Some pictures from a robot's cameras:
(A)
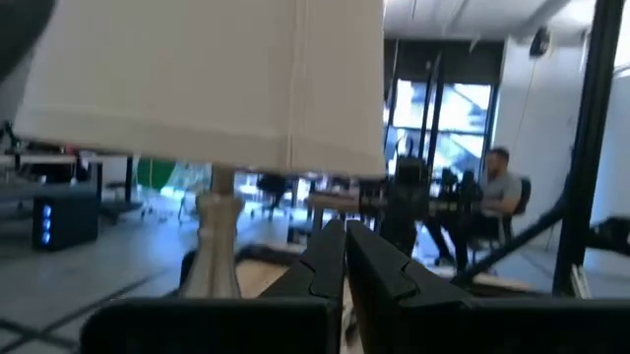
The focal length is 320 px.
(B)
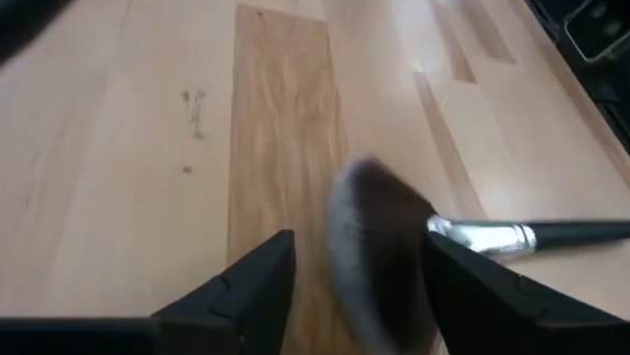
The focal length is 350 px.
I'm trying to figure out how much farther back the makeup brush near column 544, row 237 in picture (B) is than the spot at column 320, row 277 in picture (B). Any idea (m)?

Roughly 0.03 m.

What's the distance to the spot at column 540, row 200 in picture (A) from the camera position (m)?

Roughly 3.65 m.

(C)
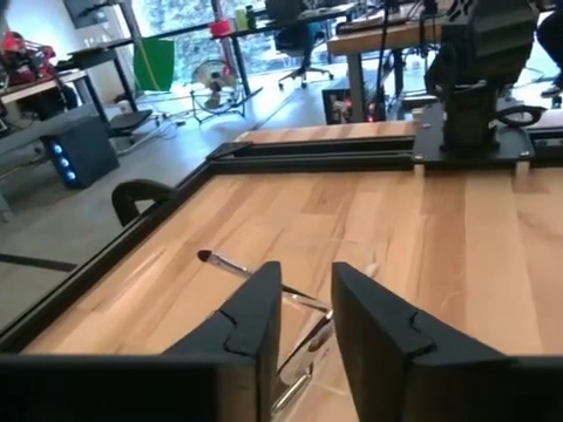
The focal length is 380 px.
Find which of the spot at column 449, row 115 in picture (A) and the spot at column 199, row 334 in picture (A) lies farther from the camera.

The spot at column 449, row 115 in picture (A).

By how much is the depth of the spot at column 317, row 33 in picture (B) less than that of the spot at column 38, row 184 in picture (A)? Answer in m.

2.95 m.

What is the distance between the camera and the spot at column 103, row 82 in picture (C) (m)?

Roughly 4.34 m.

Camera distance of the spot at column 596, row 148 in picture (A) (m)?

Roughly 0.63 m.

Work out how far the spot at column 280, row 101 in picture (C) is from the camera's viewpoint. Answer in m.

Roughly 4.23 m.

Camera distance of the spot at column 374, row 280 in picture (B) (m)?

Roughly 0.11 m.

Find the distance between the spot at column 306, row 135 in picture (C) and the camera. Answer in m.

Roughly 0.66 m.

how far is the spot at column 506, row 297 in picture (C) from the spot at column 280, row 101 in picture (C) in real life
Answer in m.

Roughly 4.16 m.

